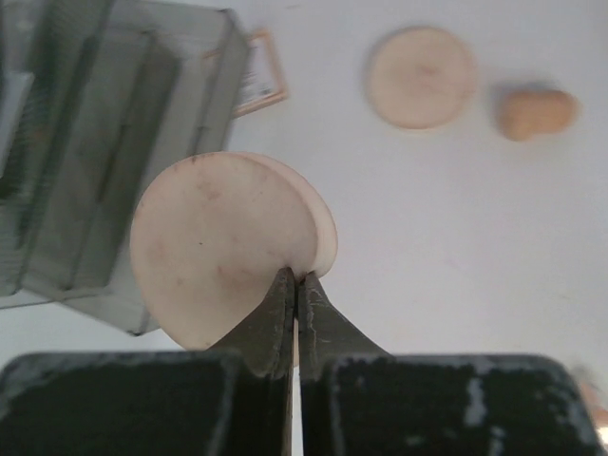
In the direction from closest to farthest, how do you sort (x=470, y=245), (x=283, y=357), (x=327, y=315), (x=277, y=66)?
(x=283, y=357) < (x=327, y=315) < (x=470, y=245) < (x=277, y=66)

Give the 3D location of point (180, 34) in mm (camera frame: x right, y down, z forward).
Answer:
(-113, -176, 369)

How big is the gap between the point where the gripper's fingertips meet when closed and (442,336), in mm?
234

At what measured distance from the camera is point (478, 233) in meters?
0.34

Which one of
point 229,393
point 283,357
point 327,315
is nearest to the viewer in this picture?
point 229,393

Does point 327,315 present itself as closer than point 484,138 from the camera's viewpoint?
Yes

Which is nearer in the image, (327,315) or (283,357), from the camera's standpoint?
(283,357)

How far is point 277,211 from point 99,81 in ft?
0.81

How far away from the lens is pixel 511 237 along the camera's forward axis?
1.092ft

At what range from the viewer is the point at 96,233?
36.5 cm

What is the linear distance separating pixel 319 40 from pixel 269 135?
0.330 ft

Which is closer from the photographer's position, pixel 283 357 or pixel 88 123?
pixel 283 357

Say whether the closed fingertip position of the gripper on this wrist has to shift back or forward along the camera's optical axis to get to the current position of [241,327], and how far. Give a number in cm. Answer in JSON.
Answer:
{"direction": "back", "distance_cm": 5.8}

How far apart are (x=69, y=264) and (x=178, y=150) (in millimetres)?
144

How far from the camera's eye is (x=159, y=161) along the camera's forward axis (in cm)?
40.2

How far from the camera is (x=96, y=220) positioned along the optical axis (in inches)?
14.12

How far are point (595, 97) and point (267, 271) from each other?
33.2cm

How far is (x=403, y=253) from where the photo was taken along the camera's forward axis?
35.1 cm

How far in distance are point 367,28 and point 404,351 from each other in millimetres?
290

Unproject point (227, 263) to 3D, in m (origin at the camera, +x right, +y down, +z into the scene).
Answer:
(-0.027, 0.012, 0.143)

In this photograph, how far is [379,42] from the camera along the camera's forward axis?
0.37 meters

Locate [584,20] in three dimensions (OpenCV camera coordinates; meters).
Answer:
(0.230, -0.170, 0.333)

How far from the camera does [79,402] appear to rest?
3.2cm

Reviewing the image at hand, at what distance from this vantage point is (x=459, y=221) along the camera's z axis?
0.34 meters

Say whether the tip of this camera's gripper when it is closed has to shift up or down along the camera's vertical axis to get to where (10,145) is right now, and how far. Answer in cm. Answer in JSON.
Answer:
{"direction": "up", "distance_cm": 7.0}

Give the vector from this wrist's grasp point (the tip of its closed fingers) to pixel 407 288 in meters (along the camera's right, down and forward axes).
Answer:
(0.090, 0.033, 0.198)

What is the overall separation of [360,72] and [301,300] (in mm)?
309
